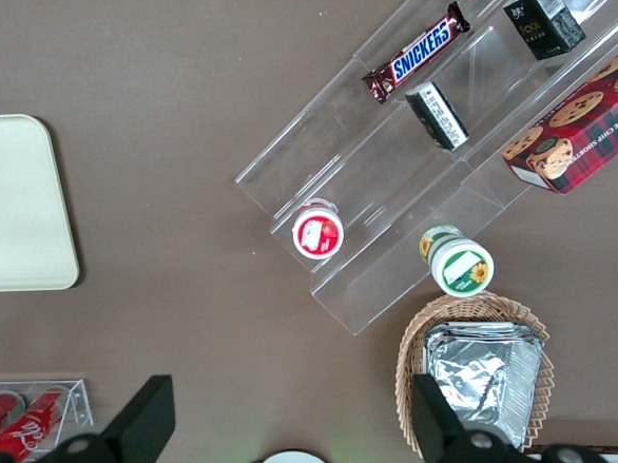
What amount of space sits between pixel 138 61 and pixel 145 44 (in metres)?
0.023

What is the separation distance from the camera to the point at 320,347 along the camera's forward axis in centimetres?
66.0

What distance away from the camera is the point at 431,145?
0.571 meters

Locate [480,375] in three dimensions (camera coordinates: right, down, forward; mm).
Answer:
(247, 208, 596)

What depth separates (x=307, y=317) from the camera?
2.119ft

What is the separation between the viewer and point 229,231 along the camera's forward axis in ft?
2.014

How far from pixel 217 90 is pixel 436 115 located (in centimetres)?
29.9

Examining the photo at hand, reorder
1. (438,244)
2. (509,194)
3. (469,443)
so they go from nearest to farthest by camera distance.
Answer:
(469,443), (438,244), (509,194)

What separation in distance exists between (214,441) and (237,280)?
0.300 meters

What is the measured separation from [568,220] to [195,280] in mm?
551

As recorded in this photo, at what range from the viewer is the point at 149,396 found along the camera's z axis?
0.124 meters

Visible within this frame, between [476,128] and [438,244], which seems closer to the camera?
[438,244]

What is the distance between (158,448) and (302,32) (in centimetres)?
52.1

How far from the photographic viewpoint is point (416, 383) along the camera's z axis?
13.1 centimetres

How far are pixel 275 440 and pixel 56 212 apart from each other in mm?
497

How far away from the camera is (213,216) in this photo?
609 mm

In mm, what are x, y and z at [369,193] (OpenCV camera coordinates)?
(86, -54, 594)

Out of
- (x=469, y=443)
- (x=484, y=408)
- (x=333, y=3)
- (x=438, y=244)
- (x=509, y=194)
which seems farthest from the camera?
(x=484, y=408)

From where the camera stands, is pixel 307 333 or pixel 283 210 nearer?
pixel 283 210

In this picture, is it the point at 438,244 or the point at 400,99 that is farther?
the point at 400,99

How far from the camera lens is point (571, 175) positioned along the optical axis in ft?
1.133

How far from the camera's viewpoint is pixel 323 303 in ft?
1.761

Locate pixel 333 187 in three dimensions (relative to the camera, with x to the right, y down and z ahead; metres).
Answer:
(0.035, -0.062, 0.592)
